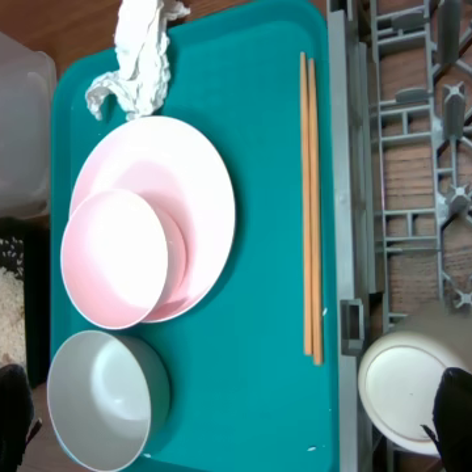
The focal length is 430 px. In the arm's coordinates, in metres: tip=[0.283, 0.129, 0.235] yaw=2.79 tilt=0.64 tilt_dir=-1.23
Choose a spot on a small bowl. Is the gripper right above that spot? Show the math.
Small bowl: pixel (123, 256)
Where the gripper would land: (349, 314)
Error right in the image ≈ -0.234 m
Error up in the image ≈ 0.029 m
Image right, in the arm's axes = (cos(yaw), sin(yaw)) = (cos(2.79), sin(2.79)) = (-0.939, 0.344)
Image up, in the arm's axes = (-sin(yaw), cos(yaw)) = (-0.344, -0.939)
Move = error right * image right + error up * image up = -0.234 * (-0.939, 0.344) + 0.029 * (-0.344, -0.939) = (0.210, -0.108) m
Goal = tip + move = (0.283, 0.129) + (0.210, -0.108) = (0.493, 0.021) m
Distance to move = sqrt(0.210^2 + (-0.108)^2) = 0.236 m
Lined up (within 0.02 m)? 0.236 >= 0.02, so no
